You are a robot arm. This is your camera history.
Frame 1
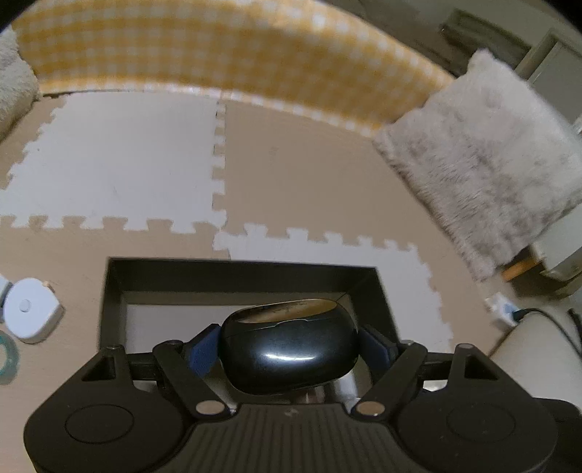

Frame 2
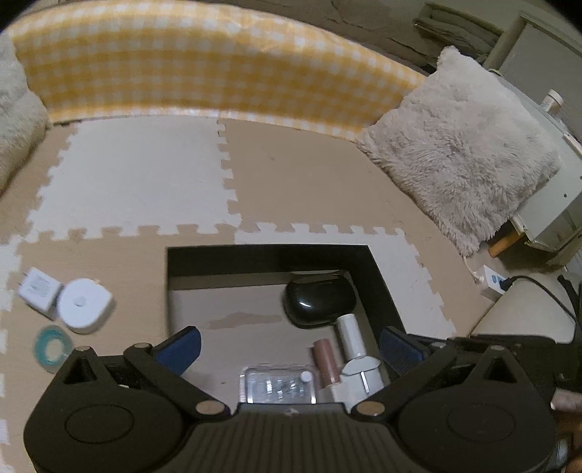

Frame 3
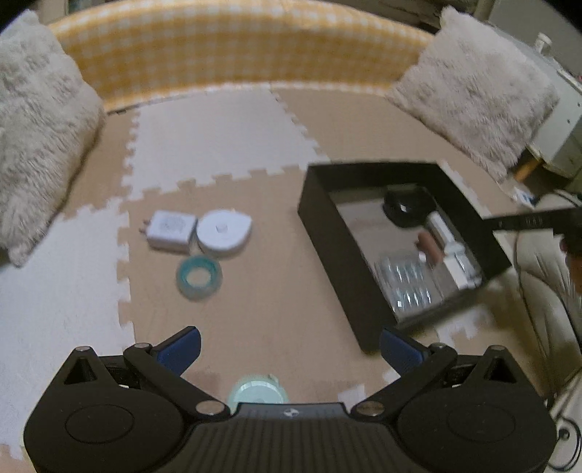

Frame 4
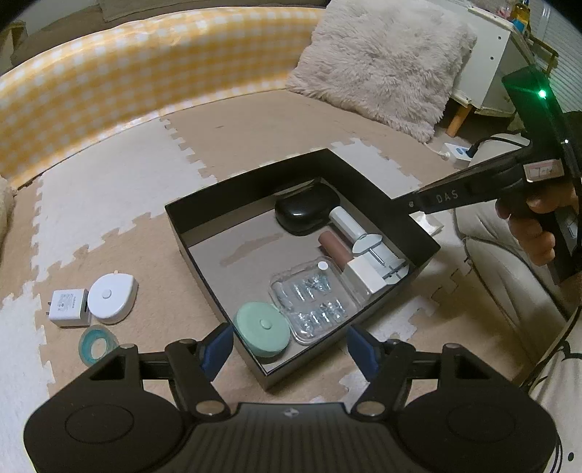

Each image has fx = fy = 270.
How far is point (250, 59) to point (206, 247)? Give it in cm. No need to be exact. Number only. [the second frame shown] 36
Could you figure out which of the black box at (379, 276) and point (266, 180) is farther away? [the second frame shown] point (266, 180)
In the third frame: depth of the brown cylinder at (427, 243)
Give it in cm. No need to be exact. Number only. 29
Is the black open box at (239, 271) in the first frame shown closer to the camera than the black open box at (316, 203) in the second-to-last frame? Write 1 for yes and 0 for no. 1
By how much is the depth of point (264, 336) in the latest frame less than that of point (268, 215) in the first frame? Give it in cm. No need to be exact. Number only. 9
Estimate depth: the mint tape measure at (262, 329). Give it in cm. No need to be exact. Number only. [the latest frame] 22
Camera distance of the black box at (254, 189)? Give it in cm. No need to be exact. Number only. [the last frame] 28
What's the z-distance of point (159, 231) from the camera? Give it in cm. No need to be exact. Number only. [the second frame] 29
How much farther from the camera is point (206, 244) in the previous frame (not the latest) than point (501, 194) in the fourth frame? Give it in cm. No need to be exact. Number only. 13
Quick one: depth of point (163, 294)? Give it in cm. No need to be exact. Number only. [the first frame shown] 19
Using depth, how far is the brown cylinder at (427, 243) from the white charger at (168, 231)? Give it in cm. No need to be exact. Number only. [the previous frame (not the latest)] 29
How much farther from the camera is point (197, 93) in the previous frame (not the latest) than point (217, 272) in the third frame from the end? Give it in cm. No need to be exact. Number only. 21
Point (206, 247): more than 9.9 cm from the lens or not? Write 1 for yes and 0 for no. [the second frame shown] 1
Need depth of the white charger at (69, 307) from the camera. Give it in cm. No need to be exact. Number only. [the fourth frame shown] 21
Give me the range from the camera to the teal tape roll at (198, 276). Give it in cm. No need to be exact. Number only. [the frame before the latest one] 25
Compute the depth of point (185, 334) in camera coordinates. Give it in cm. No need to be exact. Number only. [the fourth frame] 23
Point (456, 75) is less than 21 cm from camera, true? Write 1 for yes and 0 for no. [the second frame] 0
